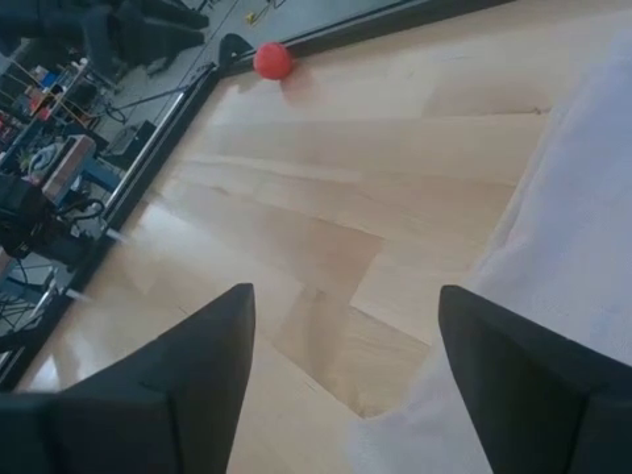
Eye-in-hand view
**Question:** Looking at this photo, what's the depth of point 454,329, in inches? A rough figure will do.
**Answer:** Approx. 4in

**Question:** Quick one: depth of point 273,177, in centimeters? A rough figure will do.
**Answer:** Approx. 41cm

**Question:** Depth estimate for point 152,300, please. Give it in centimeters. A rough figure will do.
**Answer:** Approx. 46cm

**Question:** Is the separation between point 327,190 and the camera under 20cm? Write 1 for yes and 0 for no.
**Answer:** 0

